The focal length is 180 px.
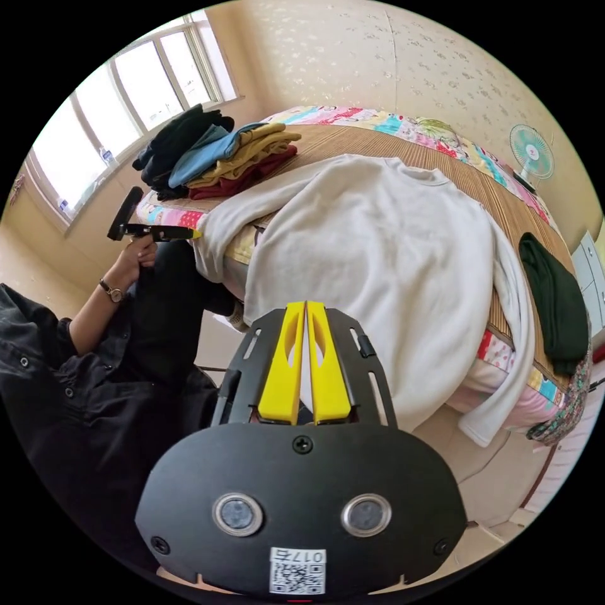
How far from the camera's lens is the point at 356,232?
295 mm

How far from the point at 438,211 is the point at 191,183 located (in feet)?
2.204

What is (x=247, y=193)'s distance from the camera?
378mm

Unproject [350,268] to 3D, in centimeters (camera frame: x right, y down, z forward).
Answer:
(7.7, -6.4, 27.8)

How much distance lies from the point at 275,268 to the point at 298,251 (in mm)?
53

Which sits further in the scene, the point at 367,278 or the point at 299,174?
the point at 299,174

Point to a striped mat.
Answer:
[353, 142]

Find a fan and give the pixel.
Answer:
(530, 151)

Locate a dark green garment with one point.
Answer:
[558, 302]

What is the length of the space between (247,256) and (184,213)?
32.7 cm

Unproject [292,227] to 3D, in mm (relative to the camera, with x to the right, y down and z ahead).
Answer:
(-18, -146, 302)

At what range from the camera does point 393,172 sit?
0.368 metres

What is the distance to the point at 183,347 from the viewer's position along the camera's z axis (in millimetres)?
373

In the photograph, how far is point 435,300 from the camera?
226mm

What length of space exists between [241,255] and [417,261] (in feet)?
1.108

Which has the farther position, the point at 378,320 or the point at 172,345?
the point at 172,345

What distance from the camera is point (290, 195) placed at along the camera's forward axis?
13.16 inches

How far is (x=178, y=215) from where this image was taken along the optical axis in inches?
17.32

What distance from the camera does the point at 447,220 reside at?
276mm
